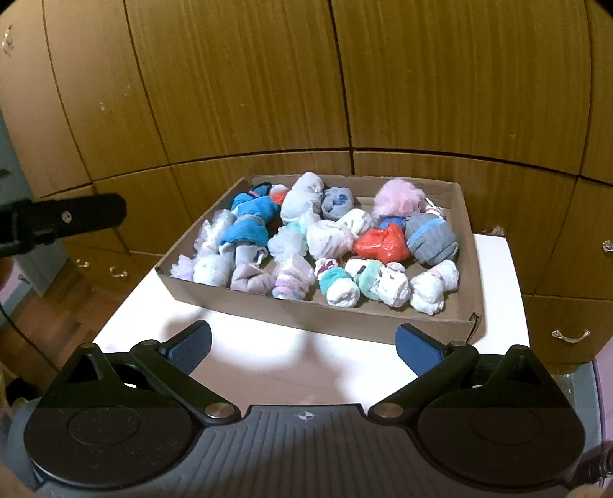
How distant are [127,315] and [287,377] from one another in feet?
0.674

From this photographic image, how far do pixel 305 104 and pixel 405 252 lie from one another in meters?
0.215

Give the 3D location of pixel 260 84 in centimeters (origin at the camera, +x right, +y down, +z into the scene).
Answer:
(-5.8, -22.3, 31.1)

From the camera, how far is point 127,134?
0.408 meters

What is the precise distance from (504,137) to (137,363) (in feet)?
1.273

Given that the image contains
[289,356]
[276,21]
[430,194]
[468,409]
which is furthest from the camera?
[430,194]

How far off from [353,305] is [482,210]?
242 mm

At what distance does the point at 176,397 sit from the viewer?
6.0 cm

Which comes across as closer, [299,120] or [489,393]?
[489,393]

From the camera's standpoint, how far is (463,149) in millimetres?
291

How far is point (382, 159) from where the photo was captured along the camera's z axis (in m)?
0.335

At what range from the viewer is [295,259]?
0.256m

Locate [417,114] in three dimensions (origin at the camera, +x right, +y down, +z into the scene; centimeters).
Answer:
(13.0, -17.0, 28.4)

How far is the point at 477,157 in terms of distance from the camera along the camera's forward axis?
0.961 ft

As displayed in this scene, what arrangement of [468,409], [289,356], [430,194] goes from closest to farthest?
[468,409] → [289,356] → [430,194]

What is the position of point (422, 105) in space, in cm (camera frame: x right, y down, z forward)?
(13.3, -17.8, 27.6)

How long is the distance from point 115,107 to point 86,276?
0.747 meters

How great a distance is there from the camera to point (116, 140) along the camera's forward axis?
0.421 metres

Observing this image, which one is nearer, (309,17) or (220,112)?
(309,17)

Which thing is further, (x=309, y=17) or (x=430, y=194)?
(x=430, y=194)

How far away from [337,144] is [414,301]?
0.718 feet

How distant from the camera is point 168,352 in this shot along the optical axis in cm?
8.6

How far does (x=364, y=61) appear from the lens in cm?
26.2
